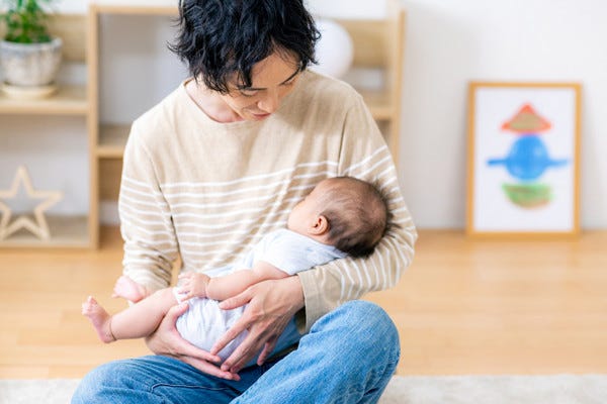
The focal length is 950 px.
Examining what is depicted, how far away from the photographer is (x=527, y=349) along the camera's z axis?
8.39 ft

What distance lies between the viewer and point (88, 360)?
8.04ft

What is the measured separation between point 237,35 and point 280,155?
1.19 ft

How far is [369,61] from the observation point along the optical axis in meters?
3.29

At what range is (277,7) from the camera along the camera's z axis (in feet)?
4.95

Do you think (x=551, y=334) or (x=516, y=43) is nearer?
(x=551, y=334)

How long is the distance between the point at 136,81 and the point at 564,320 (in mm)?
1606

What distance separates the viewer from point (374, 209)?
1787mm

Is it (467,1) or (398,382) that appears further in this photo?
(467,1)

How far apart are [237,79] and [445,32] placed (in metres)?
1.87

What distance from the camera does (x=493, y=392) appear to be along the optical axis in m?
2.31

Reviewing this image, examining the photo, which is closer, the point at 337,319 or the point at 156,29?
the point at 337,319

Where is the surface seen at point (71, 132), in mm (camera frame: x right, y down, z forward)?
(-805, -240, 3287)

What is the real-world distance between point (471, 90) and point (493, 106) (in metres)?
0.10

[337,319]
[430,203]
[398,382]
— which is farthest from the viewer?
[430,203]

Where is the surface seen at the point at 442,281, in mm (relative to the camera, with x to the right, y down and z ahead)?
(443, 253, 3018)

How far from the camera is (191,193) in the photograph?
1.83 metres

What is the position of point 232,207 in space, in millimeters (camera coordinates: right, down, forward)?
(-139, 11, 1843)

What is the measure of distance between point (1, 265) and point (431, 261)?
1401 millimetres

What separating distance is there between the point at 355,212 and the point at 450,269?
1.41 metres

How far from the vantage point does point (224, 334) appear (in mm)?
1690

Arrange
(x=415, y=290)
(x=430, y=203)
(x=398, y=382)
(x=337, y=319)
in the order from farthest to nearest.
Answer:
(x=430, y=203) → (x=415, y=290) → (x=398, y=382) → (x=337, y=319)

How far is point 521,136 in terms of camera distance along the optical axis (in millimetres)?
3414
